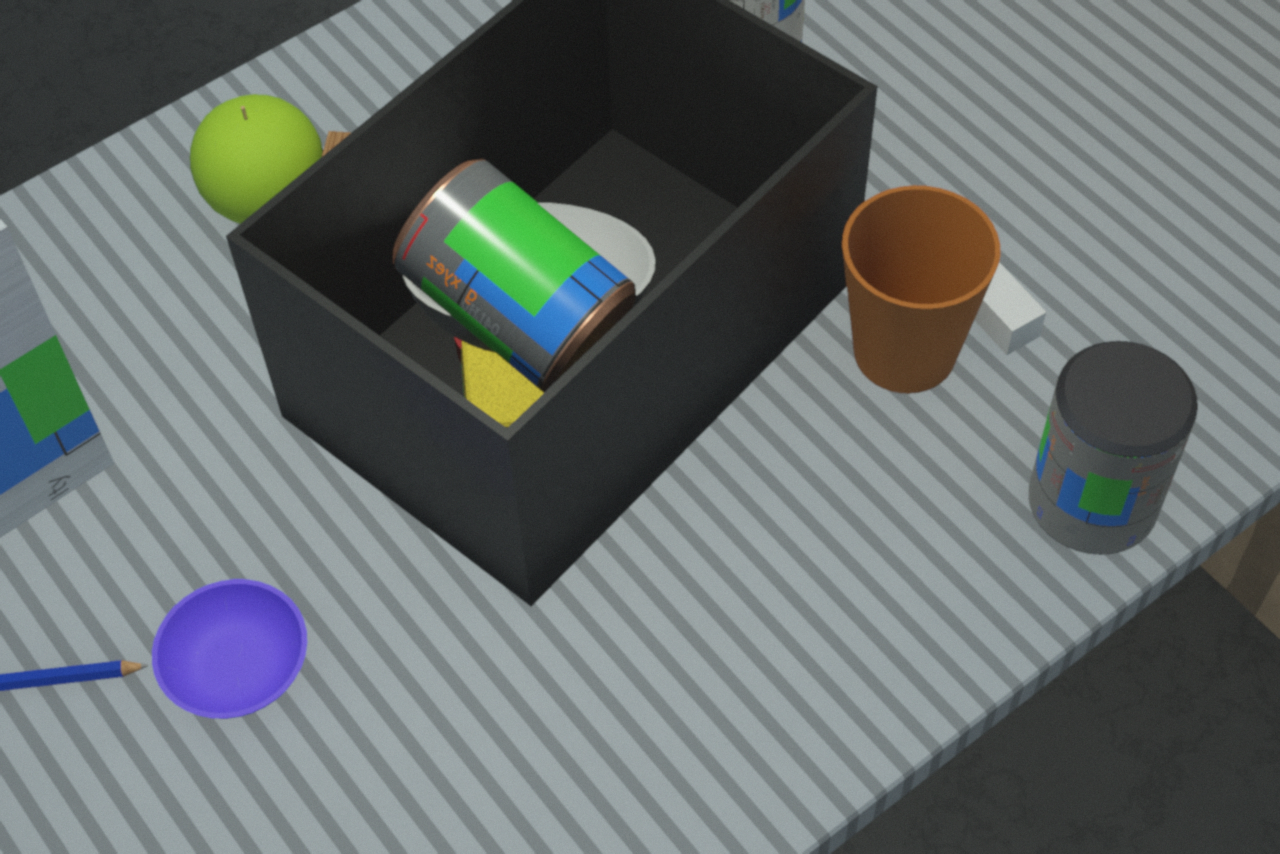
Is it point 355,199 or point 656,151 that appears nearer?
point 355,199

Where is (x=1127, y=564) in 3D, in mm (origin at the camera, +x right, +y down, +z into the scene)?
(273, 77, 1102)

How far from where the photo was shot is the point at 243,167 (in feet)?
3.91

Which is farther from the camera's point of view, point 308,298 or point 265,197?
point 265,197

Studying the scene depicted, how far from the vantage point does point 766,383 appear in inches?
46.28

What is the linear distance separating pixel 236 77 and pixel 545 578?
17.78 inches

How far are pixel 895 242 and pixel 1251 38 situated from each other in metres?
0.35

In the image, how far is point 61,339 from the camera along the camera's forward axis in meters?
1.21

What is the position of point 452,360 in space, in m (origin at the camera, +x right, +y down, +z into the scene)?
(-0.113, -0.040, 1.186)

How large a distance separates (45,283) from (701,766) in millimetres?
520

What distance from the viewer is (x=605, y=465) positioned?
3.503 feet

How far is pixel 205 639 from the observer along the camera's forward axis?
1.08 m

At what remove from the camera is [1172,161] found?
126.4 centimetres

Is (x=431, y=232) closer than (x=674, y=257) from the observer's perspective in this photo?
Yes

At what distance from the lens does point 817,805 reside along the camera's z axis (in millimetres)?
1027

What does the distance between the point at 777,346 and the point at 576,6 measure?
23.4 centimetres

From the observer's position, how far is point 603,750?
1047 millimetres

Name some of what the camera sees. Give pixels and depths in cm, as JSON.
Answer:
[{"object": "can", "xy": [511, 272], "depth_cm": 98.8}]
